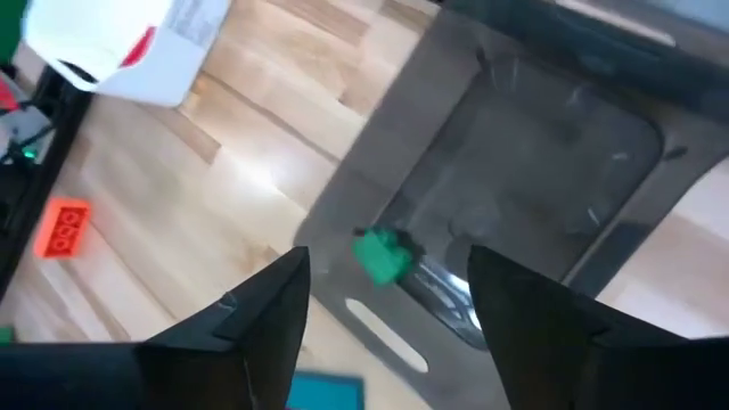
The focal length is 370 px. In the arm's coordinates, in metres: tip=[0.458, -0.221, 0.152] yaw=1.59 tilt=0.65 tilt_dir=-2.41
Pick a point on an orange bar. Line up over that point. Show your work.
Orange bar: pixel (66, 215)
Where the gripper would land: (480, 256)
Error right in the image ≈ -0.419 m
Error up in the image ≈ 0.037 m
Image right, in the arm's axes = (cos(yaw), sin(yaw)) = (cos(1.59), sin(1.59)) = (-0.019, 1.000)
Image up, in the arm's axes = (-sin(yaw), cos(yaw)) = (-1.000, -0.019)
Move = error right × image right + error up × image up = -0.419 × (-0.019, 1.000) + 0.037 × (-1.000, -0.019) = (-0.029, -0.420) m
Goal = tip + move = (0.458, -0.221) + (-0.029, -0.420) = (0.429, -0.641) m
Distance to move = √((-0.029)² + (-0.420)²) = 0.421 m
Lined up already (within 0.02 m)? 0.421 ≥ 0.02, so no
